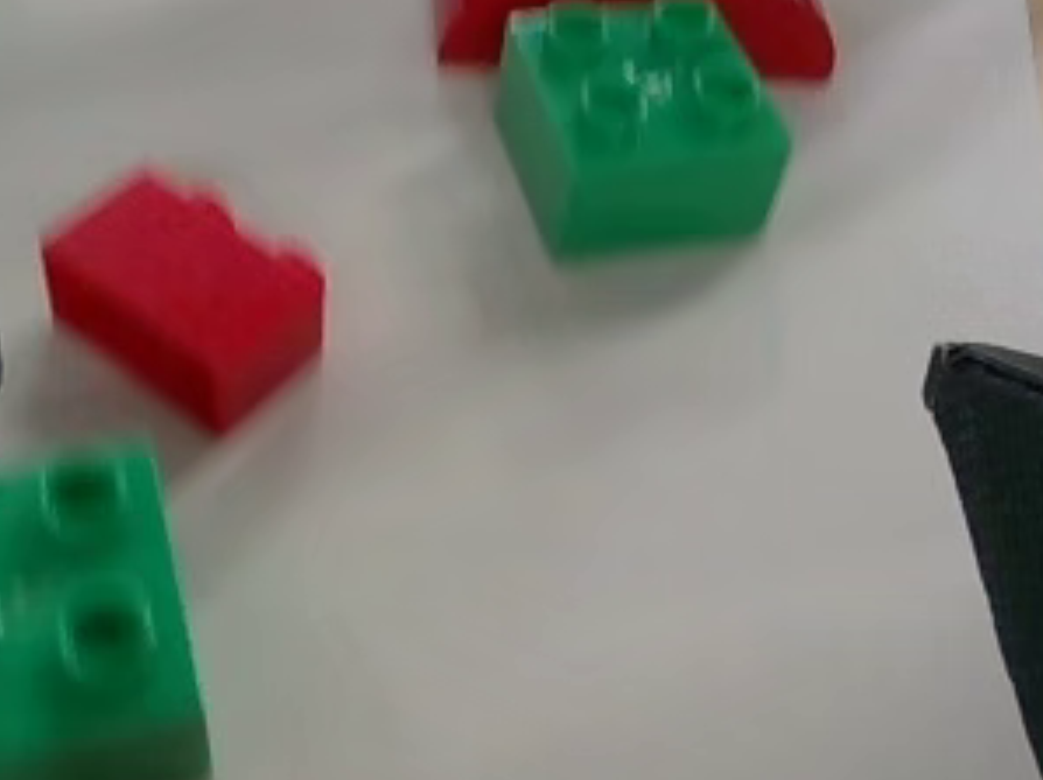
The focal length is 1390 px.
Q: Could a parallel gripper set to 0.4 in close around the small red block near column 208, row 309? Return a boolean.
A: false
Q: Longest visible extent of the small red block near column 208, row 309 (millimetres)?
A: Roughly 36 mm.
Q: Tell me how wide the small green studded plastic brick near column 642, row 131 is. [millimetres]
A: Probably around 39 mm.
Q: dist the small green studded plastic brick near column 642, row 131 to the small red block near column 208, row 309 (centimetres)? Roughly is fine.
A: I'd say 7 cm.
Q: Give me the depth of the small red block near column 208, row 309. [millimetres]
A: I'd say 177 mm.
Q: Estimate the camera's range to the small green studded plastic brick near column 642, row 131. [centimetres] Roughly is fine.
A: Estimated at 19 cm.
